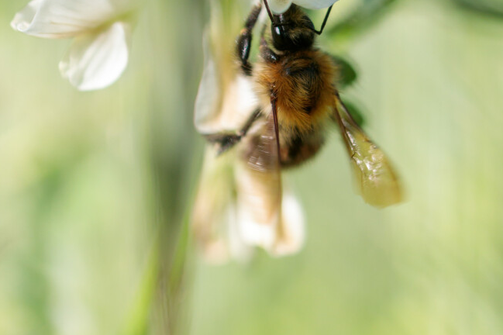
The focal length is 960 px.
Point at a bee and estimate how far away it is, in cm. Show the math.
Position in the image: (301, 108)
Endpoints: (247, 17), (371, 205)
Apparent size = sqrt((371 - 247)^2 + (205 - 17)^2) = 225 px
Real size: about 2.0 cm
Distance = focal length * real size / apparent size = 960 * 2.0 / 225 = 8.5 cm
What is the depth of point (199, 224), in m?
0.081
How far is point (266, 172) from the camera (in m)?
0.082
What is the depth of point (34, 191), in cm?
12.1
